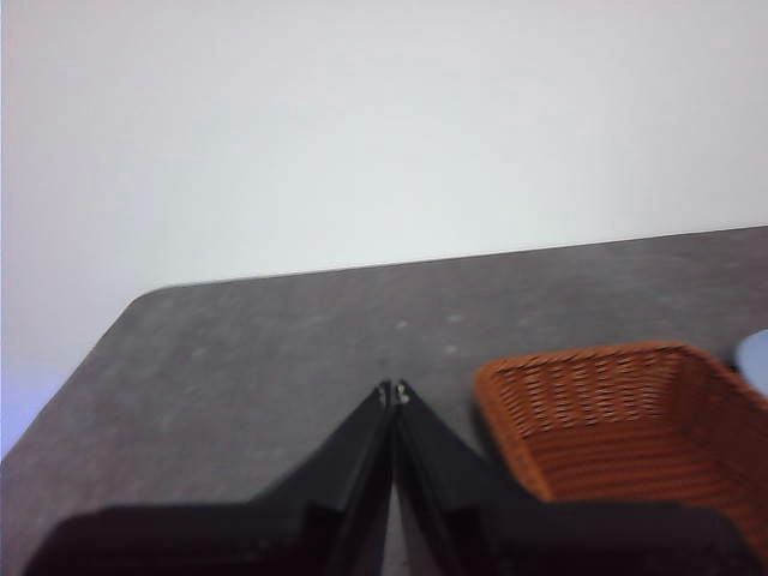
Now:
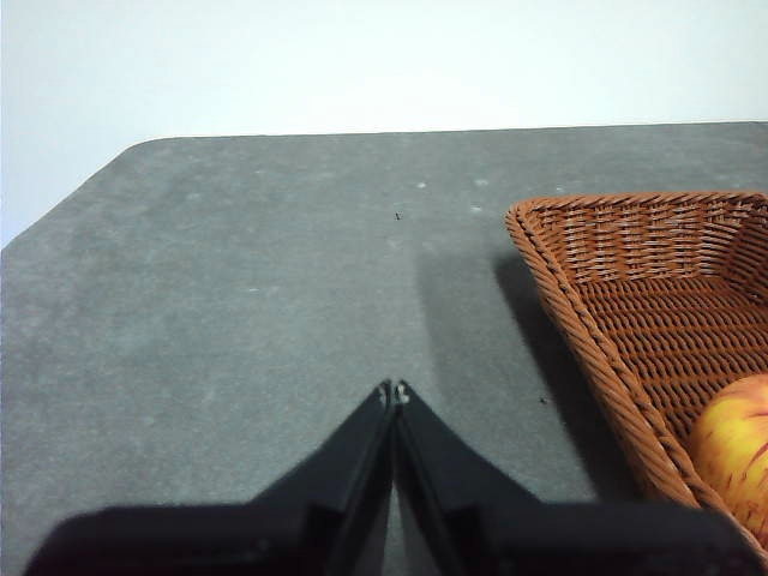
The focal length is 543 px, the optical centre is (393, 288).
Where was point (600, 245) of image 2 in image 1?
[559, 396]
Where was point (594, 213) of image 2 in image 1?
[550, 369]
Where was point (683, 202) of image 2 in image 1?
[622, 354]
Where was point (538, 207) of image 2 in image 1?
[501, 368]
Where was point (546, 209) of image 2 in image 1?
[509, 370]
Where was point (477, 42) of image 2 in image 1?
[441, 188]
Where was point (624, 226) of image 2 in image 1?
[576, 378]
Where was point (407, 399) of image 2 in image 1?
on the gripper
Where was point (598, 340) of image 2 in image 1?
hidden
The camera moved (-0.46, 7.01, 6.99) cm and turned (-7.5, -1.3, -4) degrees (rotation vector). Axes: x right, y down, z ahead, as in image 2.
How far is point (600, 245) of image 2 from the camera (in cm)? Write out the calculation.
Same point in image 1: (559, 396)
Lens distortion: small
Without the rotation = (559, 396) rotated by (7.5, 1.3, 4) degrees = (564, 336)
Parallax in y = 336 - 245 = 91 px
Pixels from centre = 336 - 288 = 48 px
Depth = (focal length * move down - pixels from centre * move ahead) / parallax = (543 * 7.01 - 48 * 6.99) / 91 = (3806.43 - 335.52) / 91 = 3470.91 / 91 = 38.1 cm
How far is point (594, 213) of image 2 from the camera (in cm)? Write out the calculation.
Same point in image 1: (550, 369)
Lens distortion: small
Without the rotation = (550, 369) rotated by (7.5, 1.3, 4) degrees = (558, 309)
Parallax in y = 309 - 213 = 96 px
Pixels from centre = 309 - 288 = 21 px
Depth = (focal length * move down - pixels from centre * move ahead) / parallax = (543 * 7.01 - 21 * 6.99) / 96 = (3806.43 - 146.79) / 96 = 3659.64 / 96 = 38.1 cm
